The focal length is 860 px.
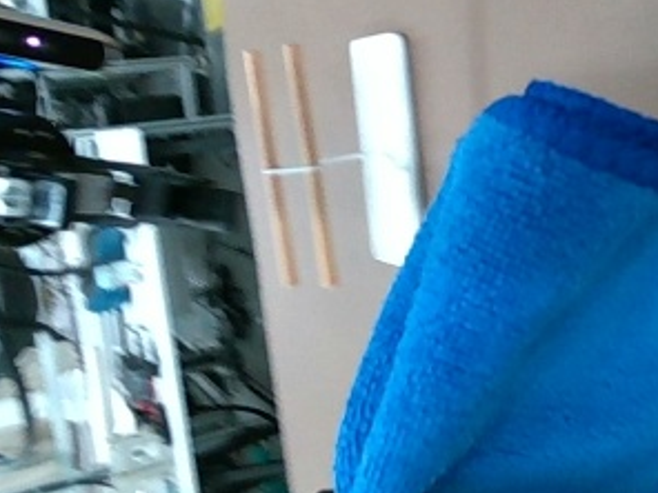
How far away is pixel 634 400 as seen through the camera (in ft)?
0.496

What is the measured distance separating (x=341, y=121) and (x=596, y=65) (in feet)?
1.562

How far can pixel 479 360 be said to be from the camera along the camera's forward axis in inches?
5.53

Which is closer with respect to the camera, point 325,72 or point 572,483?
point 572,483

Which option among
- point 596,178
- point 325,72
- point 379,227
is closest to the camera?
point 596,178

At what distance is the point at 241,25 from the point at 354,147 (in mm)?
421

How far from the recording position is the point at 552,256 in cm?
13.8

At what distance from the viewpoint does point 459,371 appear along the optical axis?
0.141m

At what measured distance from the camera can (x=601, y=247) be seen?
0.139m

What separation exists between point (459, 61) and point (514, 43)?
91mm

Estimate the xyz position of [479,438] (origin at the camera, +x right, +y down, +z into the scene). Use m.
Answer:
(0.026, 0.034, 0.149)

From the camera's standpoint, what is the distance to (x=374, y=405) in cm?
15.0

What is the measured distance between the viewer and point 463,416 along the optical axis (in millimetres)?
141

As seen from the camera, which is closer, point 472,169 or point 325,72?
point 472,169

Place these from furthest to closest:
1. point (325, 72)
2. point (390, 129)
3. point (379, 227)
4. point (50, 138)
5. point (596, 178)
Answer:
1. point (325, 72)
2. point (379, 227)
3. point (390, 129)
4. point (50, 138)
5. point (596, 178)

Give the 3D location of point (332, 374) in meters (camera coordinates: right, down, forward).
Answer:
(0.008, 0.179, 1.222)

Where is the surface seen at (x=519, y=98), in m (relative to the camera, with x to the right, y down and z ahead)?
(0.033, -0.025, 0.144)

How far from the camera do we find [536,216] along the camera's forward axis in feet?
0.452

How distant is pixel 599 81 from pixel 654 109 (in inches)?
2.27

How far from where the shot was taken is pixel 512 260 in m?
0.139

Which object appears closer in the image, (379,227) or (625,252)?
(625,252)

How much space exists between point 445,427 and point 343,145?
911mm
